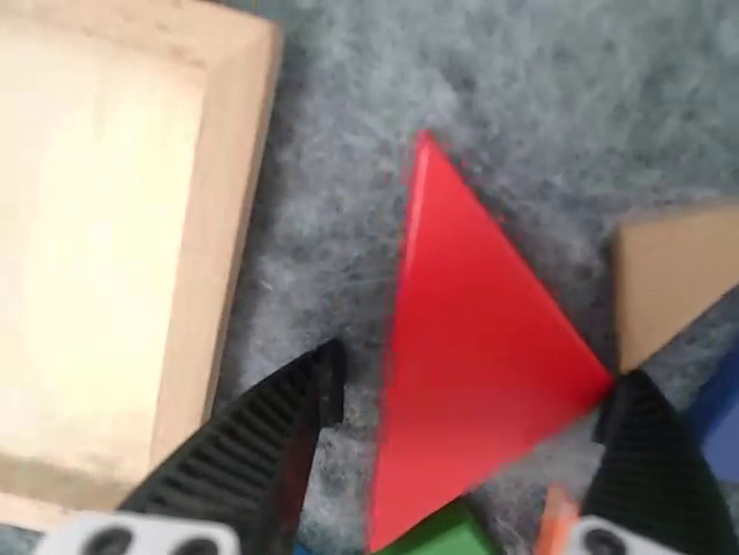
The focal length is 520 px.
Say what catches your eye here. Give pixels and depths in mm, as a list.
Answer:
- red triangle (462, 289): 101 mm

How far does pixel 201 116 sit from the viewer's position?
0.09 m

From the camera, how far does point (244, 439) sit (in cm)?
9.0

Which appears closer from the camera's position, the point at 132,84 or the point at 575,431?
the point at 132,84

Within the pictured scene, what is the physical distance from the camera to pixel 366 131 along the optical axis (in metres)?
0.10

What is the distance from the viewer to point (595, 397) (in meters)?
0.11

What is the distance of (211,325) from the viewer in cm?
10.3

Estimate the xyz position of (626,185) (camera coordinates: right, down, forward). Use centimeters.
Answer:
(4.7, -1.8, 10.0)

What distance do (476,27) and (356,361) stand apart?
0.232 ft

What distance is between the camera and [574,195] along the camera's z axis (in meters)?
0.10

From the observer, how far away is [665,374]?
0.381 feet

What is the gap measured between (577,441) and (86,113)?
4.94 inches

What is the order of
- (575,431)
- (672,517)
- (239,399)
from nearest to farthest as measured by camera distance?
1. (672,517)
2. (239,399)
3. (575,431)

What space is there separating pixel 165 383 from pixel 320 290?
38 mm

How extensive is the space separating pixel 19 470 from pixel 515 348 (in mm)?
121

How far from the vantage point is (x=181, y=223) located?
0.346 ft

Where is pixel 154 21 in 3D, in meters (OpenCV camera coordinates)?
(-0.036, -0.041, 0.084)
